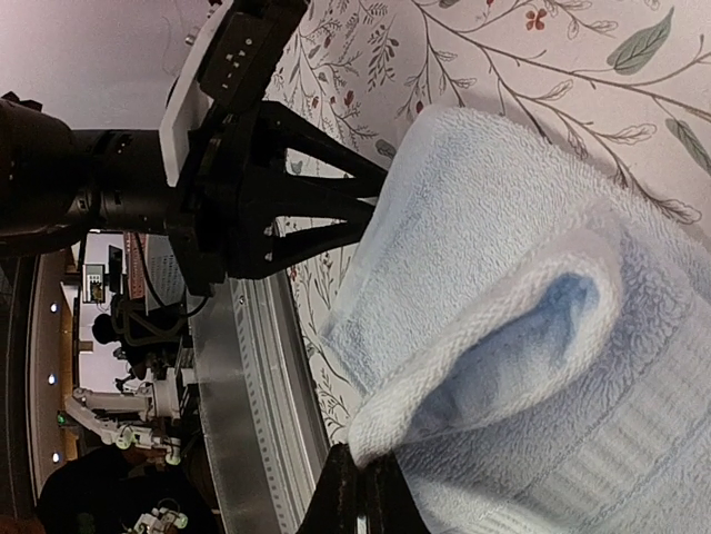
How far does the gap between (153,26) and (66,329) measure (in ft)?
13.874

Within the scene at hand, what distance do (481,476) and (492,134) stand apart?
12.9 centimetres

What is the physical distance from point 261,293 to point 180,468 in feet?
2.735

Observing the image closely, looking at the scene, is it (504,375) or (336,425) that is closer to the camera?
(504,375)

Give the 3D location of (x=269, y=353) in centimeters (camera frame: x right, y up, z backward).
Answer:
(-8.8, -8.9, -36.5)

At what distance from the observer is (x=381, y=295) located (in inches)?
7.91

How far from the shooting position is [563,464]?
0.099m

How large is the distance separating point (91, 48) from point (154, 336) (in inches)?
90.59

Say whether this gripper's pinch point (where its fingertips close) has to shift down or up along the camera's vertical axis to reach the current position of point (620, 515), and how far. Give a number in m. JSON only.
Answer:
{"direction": "down", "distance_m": 0.032}

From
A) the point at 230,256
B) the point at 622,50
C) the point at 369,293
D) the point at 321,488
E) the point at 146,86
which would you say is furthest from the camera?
the point at 146,86

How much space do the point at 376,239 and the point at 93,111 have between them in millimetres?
569

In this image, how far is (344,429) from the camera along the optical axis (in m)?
0.245

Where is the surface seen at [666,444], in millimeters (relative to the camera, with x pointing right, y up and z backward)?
(95, -55, -80)

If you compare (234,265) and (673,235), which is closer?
(673,235)

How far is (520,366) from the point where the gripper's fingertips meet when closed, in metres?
0.053

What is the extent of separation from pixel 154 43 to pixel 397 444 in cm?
57.9

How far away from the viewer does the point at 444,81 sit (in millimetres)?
175

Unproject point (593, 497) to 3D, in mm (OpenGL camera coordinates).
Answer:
(79, -78, -93)

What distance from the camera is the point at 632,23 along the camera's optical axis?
92 millimetres

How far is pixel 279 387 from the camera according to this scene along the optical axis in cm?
34.2

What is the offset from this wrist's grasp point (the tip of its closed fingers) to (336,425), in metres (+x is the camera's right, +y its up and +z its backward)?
(-0.017, -0.063, -0.162)

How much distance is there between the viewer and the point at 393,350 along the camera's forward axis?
0.194 m

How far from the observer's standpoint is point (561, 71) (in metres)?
0.121

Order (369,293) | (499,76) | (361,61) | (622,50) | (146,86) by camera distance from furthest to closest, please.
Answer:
(146,86) → (361,61) → (369,293) → (499,76) → (622,50)

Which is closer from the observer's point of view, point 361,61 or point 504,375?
point 504,375

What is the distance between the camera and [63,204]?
13.3 cm

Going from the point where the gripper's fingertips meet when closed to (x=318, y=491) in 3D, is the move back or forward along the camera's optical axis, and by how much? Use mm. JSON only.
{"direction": "back", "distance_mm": 24}
